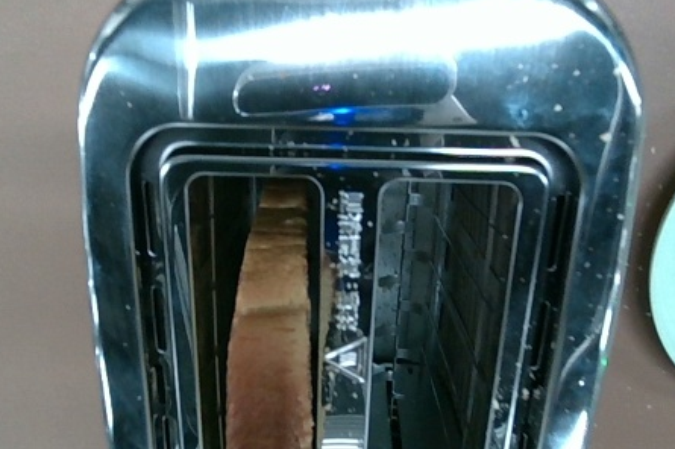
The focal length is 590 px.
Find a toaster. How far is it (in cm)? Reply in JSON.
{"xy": [448, 99], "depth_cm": 14.4}
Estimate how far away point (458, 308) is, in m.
0.232
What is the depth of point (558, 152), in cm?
14.8
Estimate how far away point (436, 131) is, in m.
0.147
